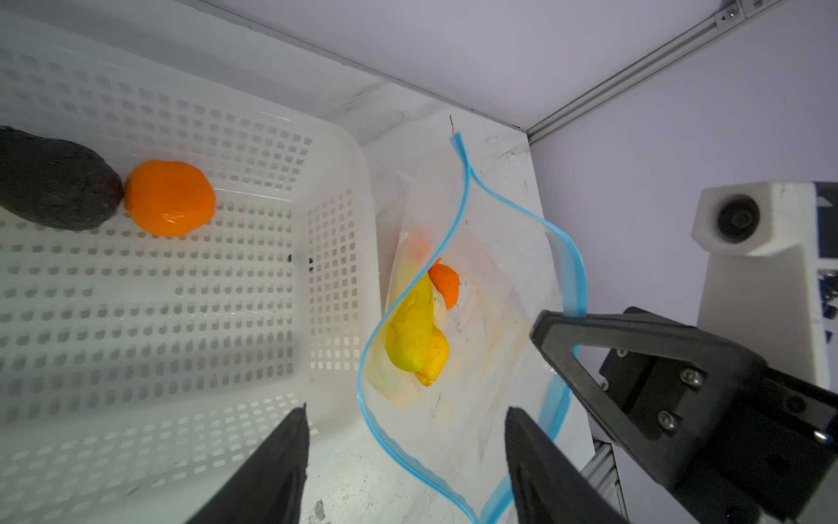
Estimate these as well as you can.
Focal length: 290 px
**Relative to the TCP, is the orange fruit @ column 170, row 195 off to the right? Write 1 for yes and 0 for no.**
0

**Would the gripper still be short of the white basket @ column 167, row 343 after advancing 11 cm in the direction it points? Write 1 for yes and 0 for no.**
1

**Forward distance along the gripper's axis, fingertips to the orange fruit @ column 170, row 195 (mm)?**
178 mm from the fingertips.

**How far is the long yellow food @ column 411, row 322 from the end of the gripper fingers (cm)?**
The fingertips are 19.2 cm from the long yellow food @ column 411, row 322.

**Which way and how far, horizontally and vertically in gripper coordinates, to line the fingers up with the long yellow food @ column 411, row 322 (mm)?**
The in-plane displacement from the gripper axis to the long yellow food @ column 411, row 322 amounts to 3 mm to the right and 93 mm down.

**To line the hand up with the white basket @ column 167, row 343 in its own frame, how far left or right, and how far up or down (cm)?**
The in-plane displacement from the gripper axis to the white basket @ column 167, row 343 amounts to 21.0 cm to the left and 8.9 cm down.

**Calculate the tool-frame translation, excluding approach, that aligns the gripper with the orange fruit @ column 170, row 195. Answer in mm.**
The in-plane displacement from the gripper axis to the orange fruit @ column 170, row 195 amounts to 194 mm to the left and 23 mm up.

